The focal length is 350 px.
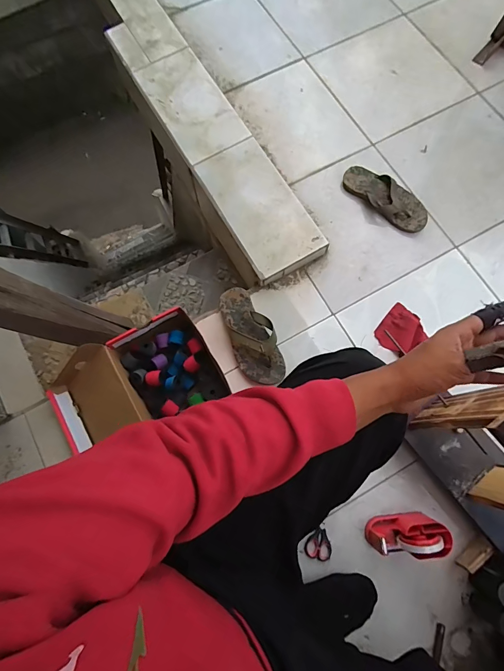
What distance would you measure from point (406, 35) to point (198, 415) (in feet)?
4.853

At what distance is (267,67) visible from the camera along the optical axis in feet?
3.797

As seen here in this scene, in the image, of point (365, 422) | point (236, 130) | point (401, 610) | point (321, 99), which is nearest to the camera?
point (365, 422)

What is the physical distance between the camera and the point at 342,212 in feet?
3.311

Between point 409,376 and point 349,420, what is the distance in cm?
8.3

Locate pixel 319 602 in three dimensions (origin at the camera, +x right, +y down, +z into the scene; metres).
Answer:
(0.140, 0.557, 0.724)

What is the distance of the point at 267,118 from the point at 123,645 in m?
1.245

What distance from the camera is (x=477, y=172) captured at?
40.70 inches

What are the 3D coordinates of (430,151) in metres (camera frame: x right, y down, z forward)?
(0.546, -0.564, 1.063)

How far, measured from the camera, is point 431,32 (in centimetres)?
116.5

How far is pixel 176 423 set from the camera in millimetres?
357

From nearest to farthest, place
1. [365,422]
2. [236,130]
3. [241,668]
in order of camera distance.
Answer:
[241,668] < [365,422] < [236,130]

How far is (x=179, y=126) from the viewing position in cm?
101.8

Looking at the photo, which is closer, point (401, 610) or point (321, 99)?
point (401, 610)

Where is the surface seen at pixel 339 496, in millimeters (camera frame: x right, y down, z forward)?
(120, 221, 475)

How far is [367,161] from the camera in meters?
1.047

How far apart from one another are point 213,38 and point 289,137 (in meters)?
0.482

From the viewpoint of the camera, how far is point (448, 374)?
36.7 centimetres

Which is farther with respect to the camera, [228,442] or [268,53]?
[268,53]

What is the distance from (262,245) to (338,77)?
690 millimetres

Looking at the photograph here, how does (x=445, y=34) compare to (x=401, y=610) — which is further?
(x=445, y=34)

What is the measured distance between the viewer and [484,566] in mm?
723

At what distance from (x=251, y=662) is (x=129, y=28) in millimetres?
1584
